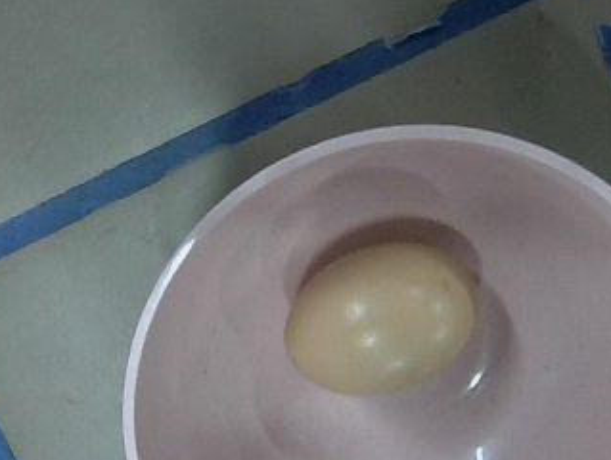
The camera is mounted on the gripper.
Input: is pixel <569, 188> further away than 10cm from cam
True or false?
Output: True.
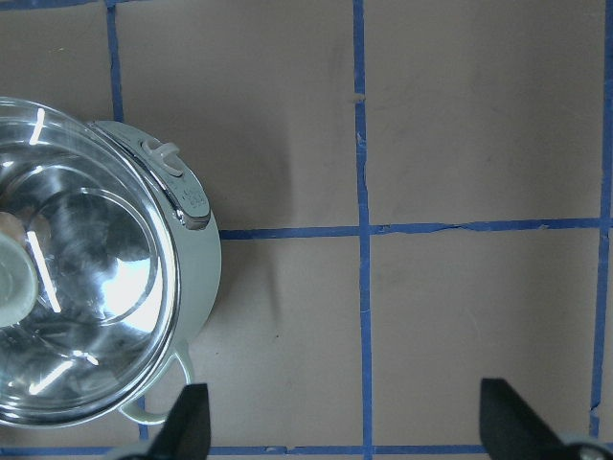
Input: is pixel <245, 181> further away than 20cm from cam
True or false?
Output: True.
